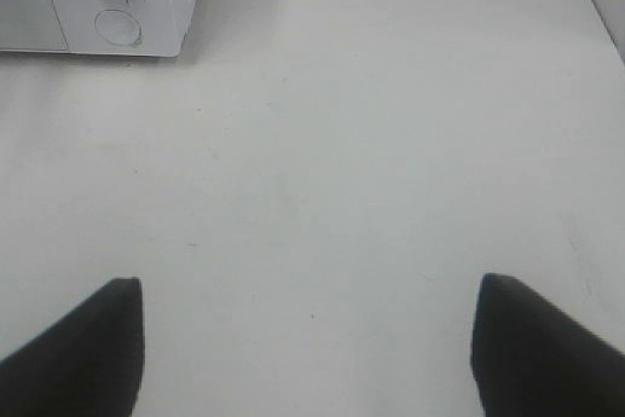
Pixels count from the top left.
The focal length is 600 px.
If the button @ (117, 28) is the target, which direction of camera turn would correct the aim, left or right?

Left

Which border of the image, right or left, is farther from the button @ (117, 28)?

Right

